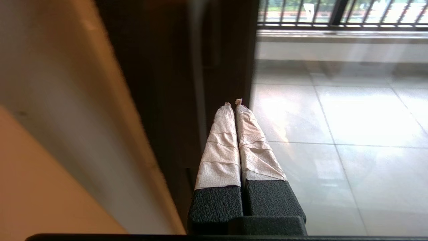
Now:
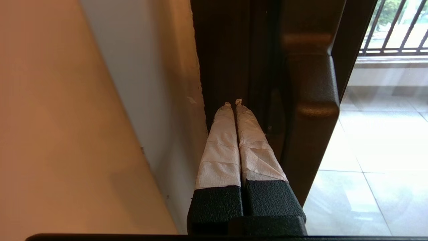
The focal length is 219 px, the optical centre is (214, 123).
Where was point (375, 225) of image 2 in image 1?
[340, 191]
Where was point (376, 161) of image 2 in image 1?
[346, 133]
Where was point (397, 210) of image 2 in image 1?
[361, 177]
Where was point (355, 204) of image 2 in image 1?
[324, 173]
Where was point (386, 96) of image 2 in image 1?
[362, 71]
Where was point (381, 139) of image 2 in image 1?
[353, 112]
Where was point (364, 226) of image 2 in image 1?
[331, 192]
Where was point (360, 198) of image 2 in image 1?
[329, 168]
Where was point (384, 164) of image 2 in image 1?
[354, 136]
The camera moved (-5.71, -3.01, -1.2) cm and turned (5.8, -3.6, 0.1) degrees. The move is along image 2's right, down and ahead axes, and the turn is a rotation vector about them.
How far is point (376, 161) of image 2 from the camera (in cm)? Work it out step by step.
Match in image 1: (346, 133)
Lens distortion: small
With the camera's turn undone = (346, 133) rotated by (-5.8, 3.6, -0.1) degrees = (367, 156)
Disparity in x = 367 - 376 = -9 px, too small to triangulate
Depth by eye ≈ 127.5 cm
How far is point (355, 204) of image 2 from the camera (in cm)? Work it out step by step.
Match in image 1: (324, 173)
Lens distortion: small
With the camera's turn undone = (324, 173) rotated by (-5.8, 3.6, -0.1) degrees = (346, 199)
Disparity in x = 346 - 355 = -9 px, too small to triangulate
Depth by eye ≈ 110.8 cm
